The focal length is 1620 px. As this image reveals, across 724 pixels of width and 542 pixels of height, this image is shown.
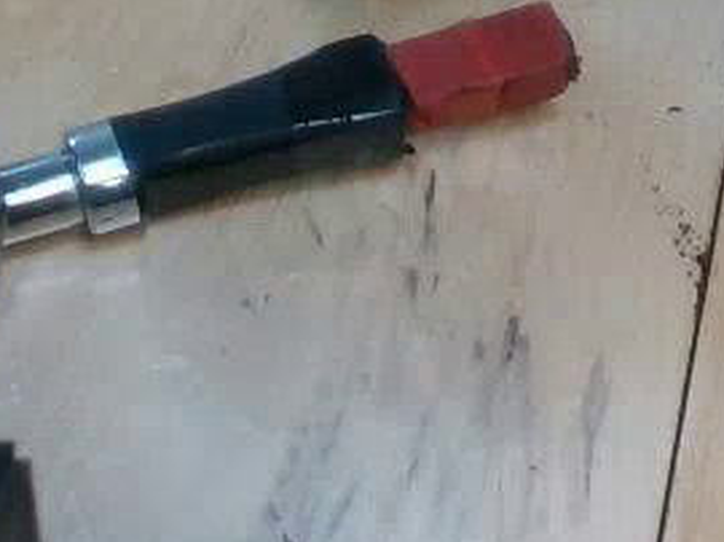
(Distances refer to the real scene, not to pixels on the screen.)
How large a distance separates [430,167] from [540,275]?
0.132ft

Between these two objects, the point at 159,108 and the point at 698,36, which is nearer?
the point at 159,108

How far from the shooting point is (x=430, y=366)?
388mm

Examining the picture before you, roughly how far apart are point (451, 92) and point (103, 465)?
0.406 feet

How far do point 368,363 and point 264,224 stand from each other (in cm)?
4.5

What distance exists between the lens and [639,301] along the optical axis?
1.327 ft

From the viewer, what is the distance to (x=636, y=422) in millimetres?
387

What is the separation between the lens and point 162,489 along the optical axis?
36.6 cm

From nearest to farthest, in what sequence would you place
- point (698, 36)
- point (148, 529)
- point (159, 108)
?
point (148, 529)
point (159, 108)
point (698, 36)

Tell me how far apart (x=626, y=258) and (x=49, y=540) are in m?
0.16

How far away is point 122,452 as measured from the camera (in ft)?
1.21

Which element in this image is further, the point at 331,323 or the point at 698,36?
the point at 698,36

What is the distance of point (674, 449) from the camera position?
1.267 feet

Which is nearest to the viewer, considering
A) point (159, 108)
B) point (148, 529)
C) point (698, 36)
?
point (148, 529)

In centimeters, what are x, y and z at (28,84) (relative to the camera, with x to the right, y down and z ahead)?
(-8.6, -4.8, 41.6)

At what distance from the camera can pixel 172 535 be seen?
36.1 centimetres

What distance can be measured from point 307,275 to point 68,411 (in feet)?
0.22

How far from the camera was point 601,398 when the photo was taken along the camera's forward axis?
1.279 feet

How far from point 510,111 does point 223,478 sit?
0.422ft

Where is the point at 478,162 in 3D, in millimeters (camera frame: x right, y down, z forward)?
(30, -28, 420)

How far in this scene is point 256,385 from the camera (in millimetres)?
381

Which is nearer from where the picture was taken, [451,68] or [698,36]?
[451,68]

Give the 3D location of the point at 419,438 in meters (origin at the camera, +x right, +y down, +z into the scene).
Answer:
(0.013, 0.039, 0.379)
